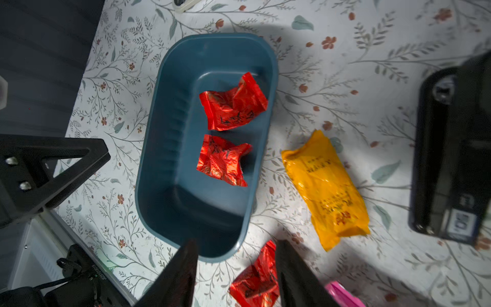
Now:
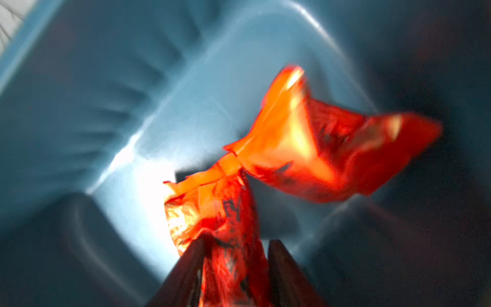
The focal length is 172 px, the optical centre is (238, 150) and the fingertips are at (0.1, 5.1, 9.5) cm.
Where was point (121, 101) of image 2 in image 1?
[173, 136]
